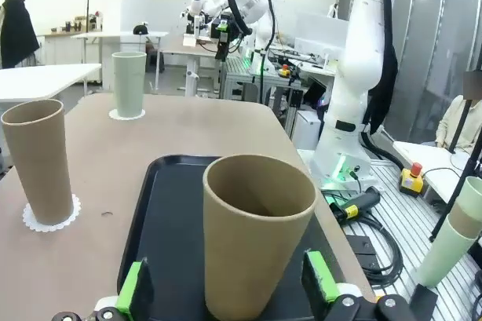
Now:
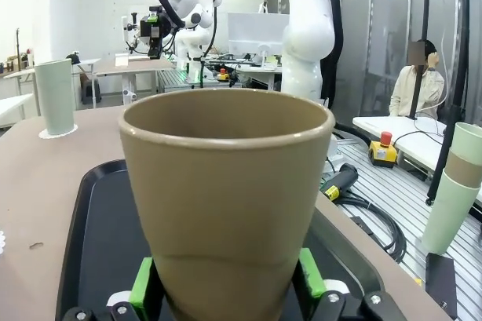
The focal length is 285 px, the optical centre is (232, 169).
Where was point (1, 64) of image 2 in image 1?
[68, 23]
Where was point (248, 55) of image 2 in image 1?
[312, 54]
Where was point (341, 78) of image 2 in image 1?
[400, 90]
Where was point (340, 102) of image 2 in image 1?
[395, 114]
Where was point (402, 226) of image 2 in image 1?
[404, 253]
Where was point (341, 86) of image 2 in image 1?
[399, 99]
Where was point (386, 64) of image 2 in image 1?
[447, 85]
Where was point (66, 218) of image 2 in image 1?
[132, 196]
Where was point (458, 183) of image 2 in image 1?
[456, 231]
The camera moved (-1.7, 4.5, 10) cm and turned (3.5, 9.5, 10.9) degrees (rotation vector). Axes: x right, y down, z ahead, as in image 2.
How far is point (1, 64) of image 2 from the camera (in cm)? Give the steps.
Match in image 1: (68, 23)
Lens distortion: too large to triangulate
Depth ≈ 244.6 cm
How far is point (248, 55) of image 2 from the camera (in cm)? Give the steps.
Match in image 1: (312, 54)
Lens distortion: too large to triangulate
Depth ≈ 230.0 cm
